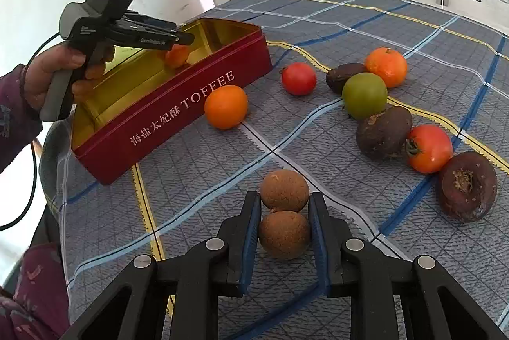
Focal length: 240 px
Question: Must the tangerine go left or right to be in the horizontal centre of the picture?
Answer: Right.

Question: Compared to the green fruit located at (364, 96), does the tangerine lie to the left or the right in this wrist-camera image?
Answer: Left.

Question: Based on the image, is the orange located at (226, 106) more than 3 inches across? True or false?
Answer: False.

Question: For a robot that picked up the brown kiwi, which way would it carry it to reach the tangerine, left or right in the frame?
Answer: Left.

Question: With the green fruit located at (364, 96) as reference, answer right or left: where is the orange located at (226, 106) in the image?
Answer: Left.

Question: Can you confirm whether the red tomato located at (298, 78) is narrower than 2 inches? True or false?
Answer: True.

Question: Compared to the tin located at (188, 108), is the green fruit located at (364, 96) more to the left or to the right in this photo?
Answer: Right.

